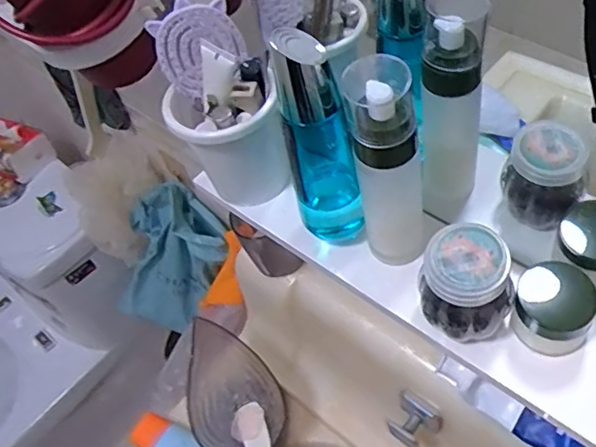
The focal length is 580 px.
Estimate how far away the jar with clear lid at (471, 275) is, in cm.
38.8
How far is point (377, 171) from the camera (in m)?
0.368
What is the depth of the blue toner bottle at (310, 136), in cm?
40.1
